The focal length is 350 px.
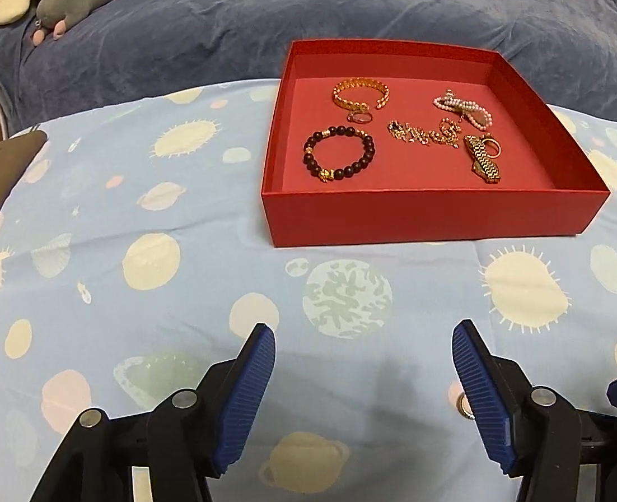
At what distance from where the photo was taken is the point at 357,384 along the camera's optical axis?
17.3 cm

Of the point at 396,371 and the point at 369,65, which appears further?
the point at 369,65

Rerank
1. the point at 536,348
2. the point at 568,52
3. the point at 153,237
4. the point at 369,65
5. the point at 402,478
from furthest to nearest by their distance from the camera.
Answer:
1. the point at 568,52
2. the point at 369,65
3. the point at 153,237
4. the point at 536,348
5. the point at 402,478

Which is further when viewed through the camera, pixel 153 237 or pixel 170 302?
pixel 153 237

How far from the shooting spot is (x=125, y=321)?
0.654 feet

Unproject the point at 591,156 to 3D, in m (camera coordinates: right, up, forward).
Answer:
(0.307, 0.106, 0.278)

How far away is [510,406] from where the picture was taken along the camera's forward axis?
0.067 m

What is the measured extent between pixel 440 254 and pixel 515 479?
0.150m

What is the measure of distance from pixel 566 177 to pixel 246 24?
2.320 ft

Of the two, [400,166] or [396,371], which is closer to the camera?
[396,371]

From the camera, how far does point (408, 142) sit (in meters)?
0.287

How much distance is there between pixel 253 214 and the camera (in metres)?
0.245

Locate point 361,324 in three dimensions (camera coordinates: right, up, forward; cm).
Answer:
(3.0, -4.2, 19.3)

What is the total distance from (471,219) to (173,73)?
2.590ft

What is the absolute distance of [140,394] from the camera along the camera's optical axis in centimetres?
17.2

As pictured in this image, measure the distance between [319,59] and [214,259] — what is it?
25.5cm

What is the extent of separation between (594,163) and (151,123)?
0.479 meters

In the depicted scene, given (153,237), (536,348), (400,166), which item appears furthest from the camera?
(400,166)

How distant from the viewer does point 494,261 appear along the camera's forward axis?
209 millimetres

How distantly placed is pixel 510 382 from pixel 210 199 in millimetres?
232

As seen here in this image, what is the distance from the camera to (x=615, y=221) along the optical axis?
223 mm

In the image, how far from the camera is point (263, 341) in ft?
0.372

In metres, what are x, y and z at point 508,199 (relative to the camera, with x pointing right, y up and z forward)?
(0.121, 0.032, 0.186)
